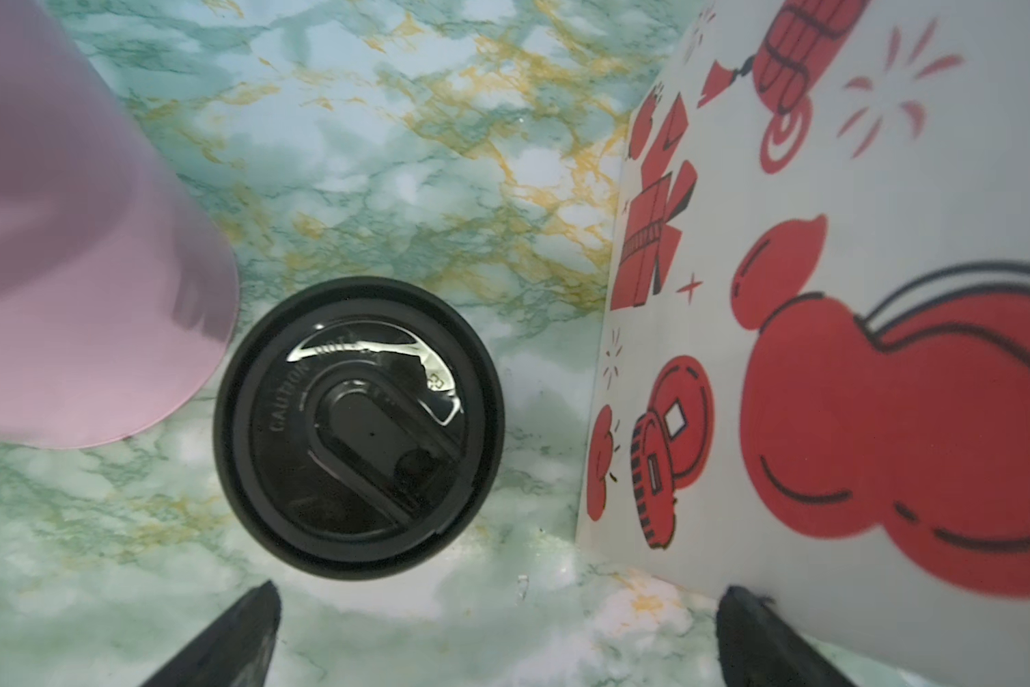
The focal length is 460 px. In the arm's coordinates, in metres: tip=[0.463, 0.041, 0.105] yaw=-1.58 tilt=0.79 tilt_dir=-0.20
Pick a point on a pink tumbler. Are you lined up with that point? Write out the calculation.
Pink tumbler: pixel (20, 268)
Going straight down, the gripper lands at: (444, 566)
Offset right in the image ≈ -0.098 m
Offset up in the image ≈ 0.061 m
Image right, in the arm's axes = (cos(yaw), sin(yaw)) = (cos(-1.58), sin(-1.58)) = (-0.009, -1.000)
Image up, in the arm's axes = (-sin(yaw), cos(yaw)) = (1.000, -0.009)
Move = offset right * image right + offset up * image up = -0.098 * (-0.009, -1.000) + 0.061 * (1.000, -0.009) = (0.062, 0.097) m
Target = tip + move = (0.463, 0.041) + (0.062, 0.097) = (0.525, 0.138) m
Distance to move = sqrt(0.062^2 + 0.097^2) = 0.115 m
Lined up (within 0.02 m)? 0.115 >= 0.02, so no
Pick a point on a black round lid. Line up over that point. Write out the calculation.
Black round lid: pixel (361, 411)
Going straight down, the gripper lands at: (444, 566)
Offset right in the image ≈ -0.032 m
Offset up in the image ≈ 0.046 m
Image right, in the arm's axes = (cos(yaw), sin(yaw)) = (cos(-1.58), sin(-1.58)) = (-0.009, -1.000)
Image up, in the arm's axes = (-sin(yaw), cos(yaw)) = (1.000, -0.009)
Move = offset right * image right + offset up * image up = -0.032 * (-0.009, -1.000) + 0.046 * (1.000, -0.009) = (0.046, 0.032) m
Target = tip + move = (0.463, 0.041) + (0.046, 0.032) = (0.509, 0.073) m
Distance to move = sqrt(0.046^2 + 0.032^2) = 0.056 m
Already lined up (within 0.02 m)? 0.056 >= 0.02, so no
